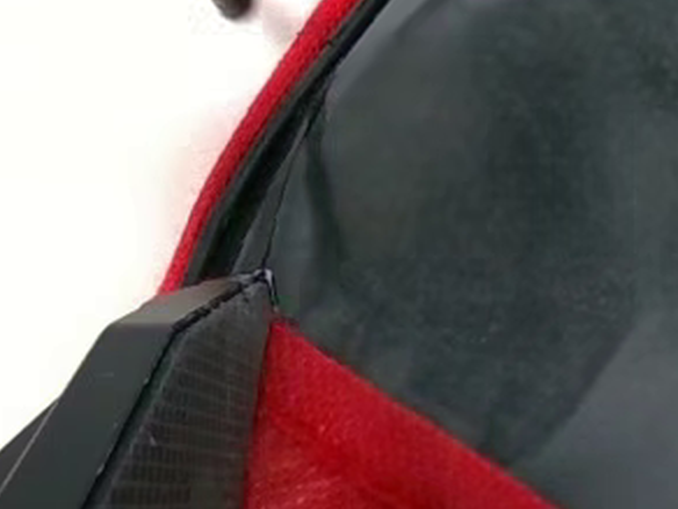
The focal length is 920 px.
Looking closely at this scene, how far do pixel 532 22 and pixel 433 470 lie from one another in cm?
6.0

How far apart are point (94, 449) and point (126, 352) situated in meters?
0.01

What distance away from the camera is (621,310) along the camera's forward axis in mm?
99

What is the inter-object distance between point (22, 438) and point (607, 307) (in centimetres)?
6.0

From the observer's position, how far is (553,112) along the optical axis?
0.363 ft

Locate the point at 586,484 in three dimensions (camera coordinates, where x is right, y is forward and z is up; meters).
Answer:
(0.026, 0.093, -0.024)

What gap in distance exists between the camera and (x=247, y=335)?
9.6 cm

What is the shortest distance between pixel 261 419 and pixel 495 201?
0.04m

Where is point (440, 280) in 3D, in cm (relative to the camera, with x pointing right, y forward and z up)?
(1.2, 10.4, -0.3)

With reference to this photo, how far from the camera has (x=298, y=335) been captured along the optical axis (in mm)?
104

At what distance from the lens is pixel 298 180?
0.11 m

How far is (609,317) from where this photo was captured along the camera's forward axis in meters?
0.10

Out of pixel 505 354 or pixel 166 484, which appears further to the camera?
pixel 505 354

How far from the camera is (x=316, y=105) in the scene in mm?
116

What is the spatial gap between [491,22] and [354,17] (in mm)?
18

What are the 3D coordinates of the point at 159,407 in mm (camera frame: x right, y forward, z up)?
(-14, 74, -12)

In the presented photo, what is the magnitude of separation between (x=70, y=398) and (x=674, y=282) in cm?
6.4

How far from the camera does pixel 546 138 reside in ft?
0.36

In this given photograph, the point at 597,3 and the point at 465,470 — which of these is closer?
the point at 465,470

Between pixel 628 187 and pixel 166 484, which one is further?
pixel 628 187

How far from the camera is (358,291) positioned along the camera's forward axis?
0.347 feet
